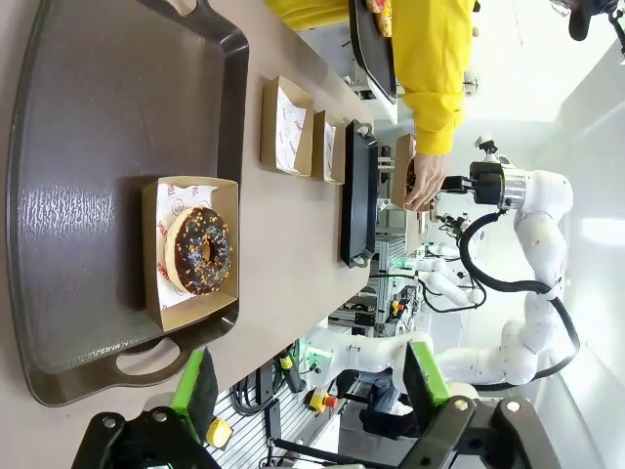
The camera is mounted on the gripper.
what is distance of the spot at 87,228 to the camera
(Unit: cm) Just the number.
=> 25.8
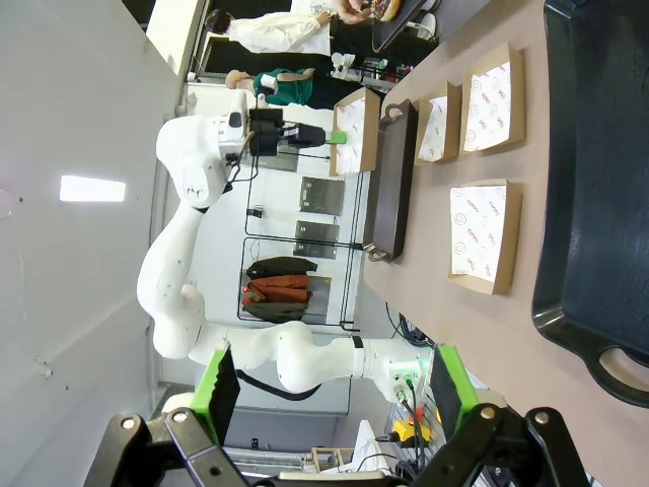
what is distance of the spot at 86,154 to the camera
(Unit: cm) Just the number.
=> 214.0
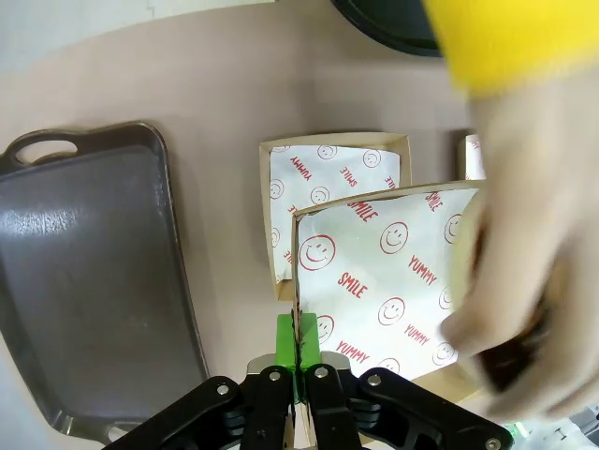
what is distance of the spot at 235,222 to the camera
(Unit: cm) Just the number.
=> 31.6
